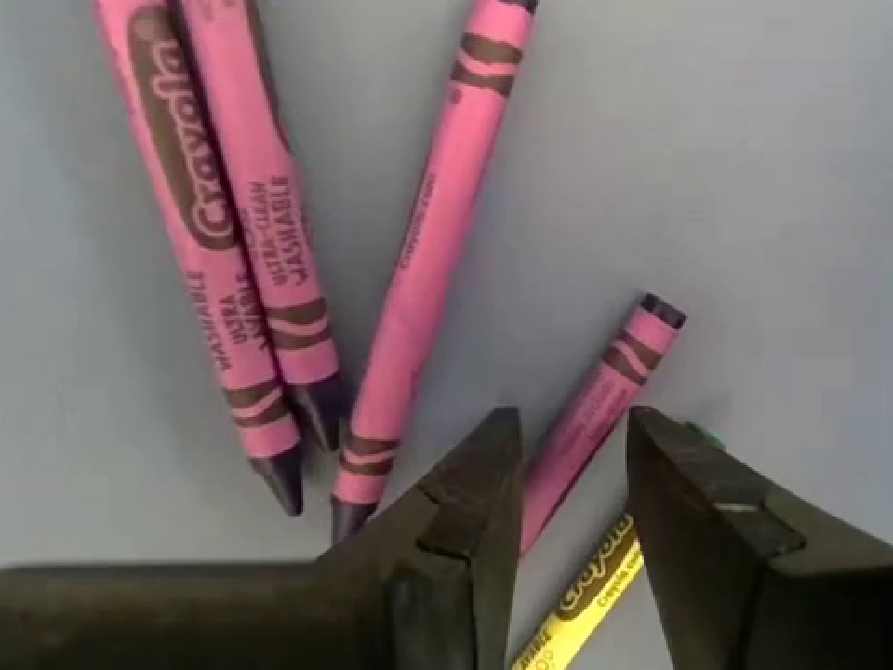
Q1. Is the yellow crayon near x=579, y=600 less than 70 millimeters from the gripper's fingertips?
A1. Yes

